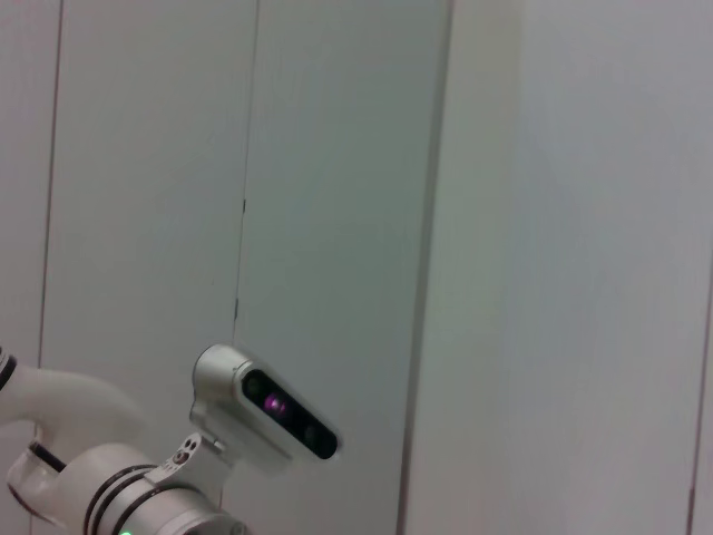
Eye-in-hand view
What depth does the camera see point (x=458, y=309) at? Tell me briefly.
Maybe 1.25 metres.
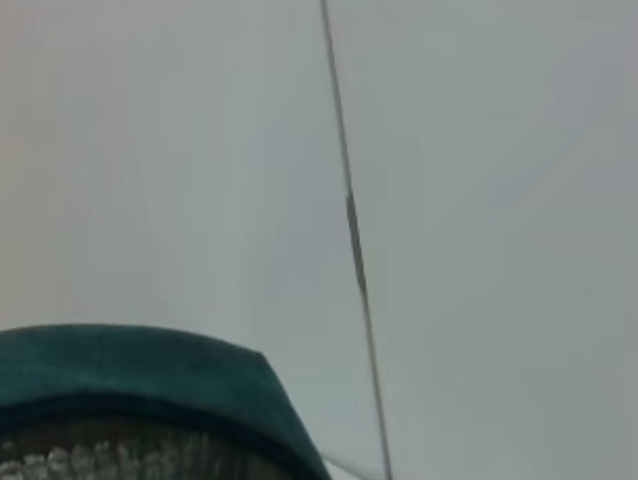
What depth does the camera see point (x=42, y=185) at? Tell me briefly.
Maybe 0.86 metres.
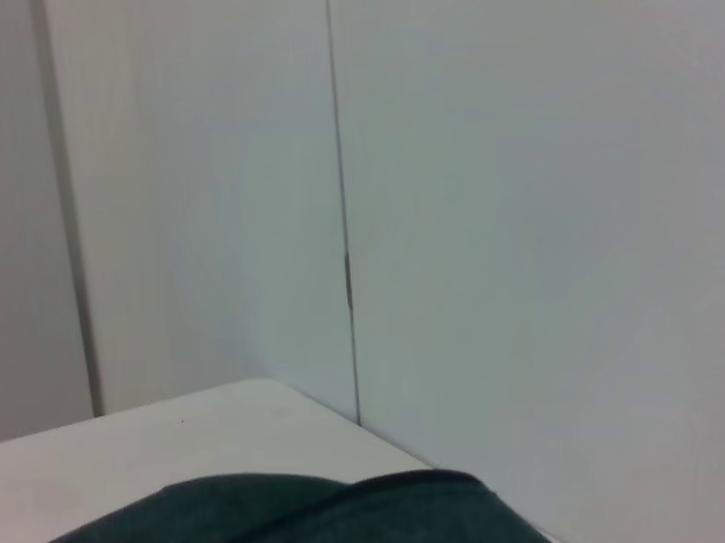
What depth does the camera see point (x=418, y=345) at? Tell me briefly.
Maybe 0.62 metres.
